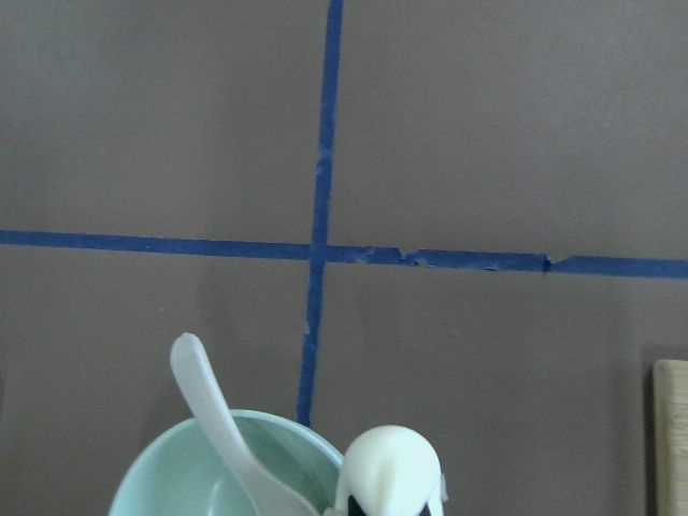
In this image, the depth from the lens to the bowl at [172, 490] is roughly 10.0 inches.
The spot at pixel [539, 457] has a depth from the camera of 9.9 inches.
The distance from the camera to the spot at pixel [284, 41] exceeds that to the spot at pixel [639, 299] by 2.7 inches.
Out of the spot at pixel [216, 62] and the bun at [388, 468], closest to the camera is the bun at [388, 468].
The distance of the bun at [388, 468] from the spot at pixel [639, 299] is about 6.8 inches.
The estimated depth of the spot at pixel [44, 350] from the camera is 12.8 inches.
